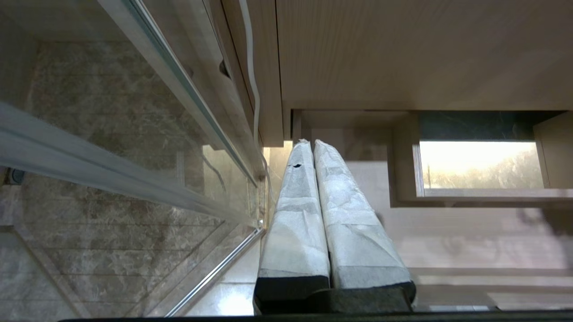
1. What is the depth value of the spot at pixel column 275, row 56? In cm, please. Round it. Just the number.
39
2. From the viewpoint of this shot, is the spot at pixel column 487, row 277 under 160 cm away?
yes
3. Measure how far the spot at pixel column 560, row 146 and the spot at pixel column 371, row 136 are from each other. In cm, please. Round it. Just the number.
43
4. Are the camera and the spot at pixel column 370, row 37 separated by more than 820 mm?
no
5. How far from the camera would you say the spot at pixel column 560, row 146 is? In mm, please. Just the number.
669
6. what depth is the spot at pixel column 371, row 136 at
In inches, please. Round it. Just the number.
28
